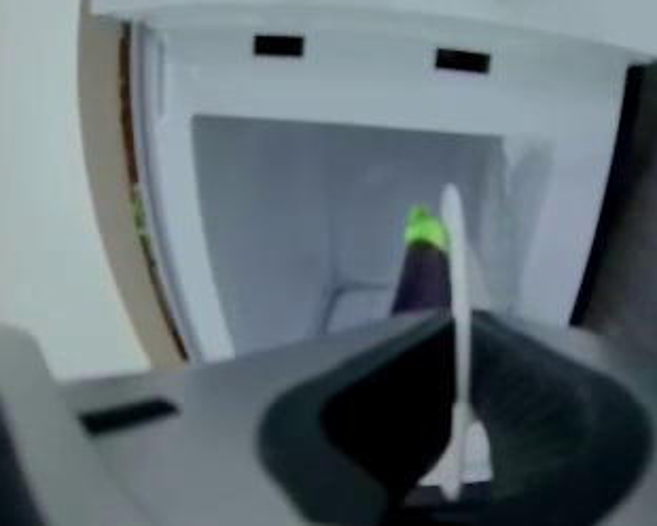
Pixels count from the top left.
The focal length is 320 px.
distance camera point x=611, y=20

around 5.4 centimeters

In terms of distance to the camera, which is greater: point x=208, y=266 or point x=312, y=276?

point x=312, y=276

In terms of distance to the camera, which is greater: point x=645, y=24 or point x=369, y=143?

point x=369, y=143

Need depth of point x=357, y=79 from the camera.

around 11.8 centimeters

